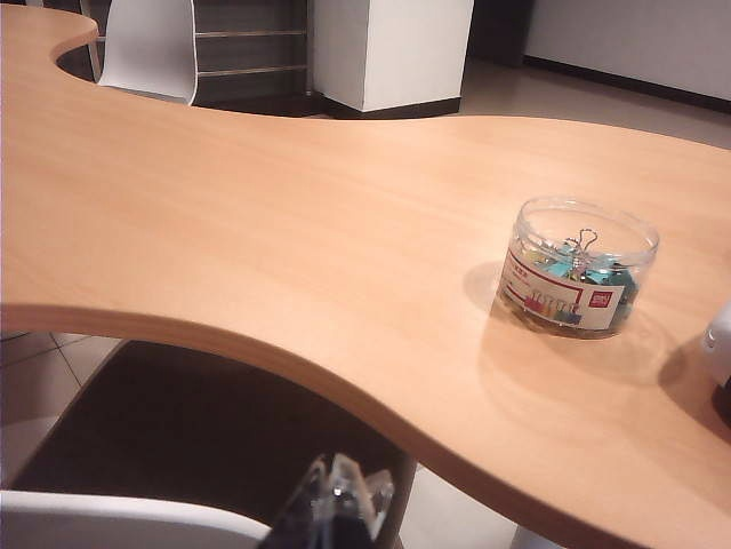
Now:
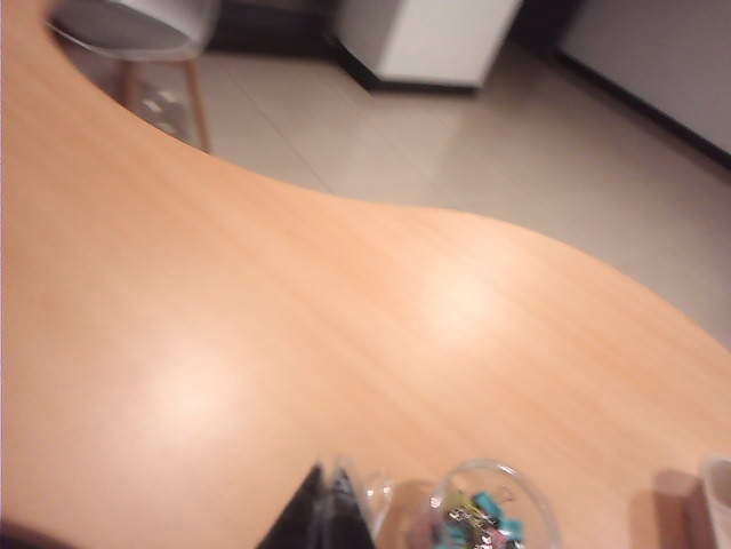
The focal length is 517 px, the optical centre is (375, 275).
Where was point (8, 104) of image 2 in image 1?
[43, 107]
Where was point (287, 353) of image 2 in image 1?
[340, 206]
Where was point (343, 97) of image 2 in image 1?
hidden
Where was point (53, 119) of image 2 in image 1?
[85, 109]
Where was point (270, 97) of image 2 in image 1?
hidden
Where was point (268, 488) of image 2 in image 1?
[354, 278]
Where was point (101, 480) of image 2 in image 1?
[196, 287]
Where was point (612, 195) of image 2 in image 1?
hidden
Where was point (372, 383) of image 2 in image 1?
[428, 214]
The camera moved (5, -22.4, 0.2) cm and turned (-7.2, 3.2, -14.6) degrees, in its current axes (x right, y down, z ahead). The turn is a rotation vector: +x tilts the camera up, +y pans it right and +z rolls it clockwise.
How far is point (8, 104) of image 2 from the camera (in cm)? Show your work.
Same point in image 1: (43, 107)
Lens distortion: small
With the camera's turn undone = (43, 107) rotated by (7.2, -3.2, 14.6) degrees = (46, -68)
Disparity in y = -68 − 104 = -172 px
Pixels from centre = -68 − 275 = -343 px
Depth = (focal length × move down − pixels from centre × move ahead) ÷ disparity = (517 × (-22.4) − (-343) × 0.2) ÷ (-172) = (-11580.8 − (-68.6)) ÷ (-172) = -11512.2 ÷ (-172) = 66.9 cm
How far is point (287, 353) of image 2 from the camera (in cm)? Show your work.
Same point in image 1: (340, 206)
Lens distortion: small
With the camera's turn undone = (340, 206) rotated by (7.2, -3.2, 14.6) degrees = (337, 128)
Disparity in y = 128 − 353 = -225 px
Pixels from centre = 128 − 275 = -147 px
Depth = (focal length × move down − pixels from centre × move ahead) ÷ disparity = (517 × (-22.4) − (-147) × 0.2) ÷ (-225) = (-11580.8 − (-29.4)) ÷ (-225) = -11551.4 ÷ (-225) = 51.3 cm
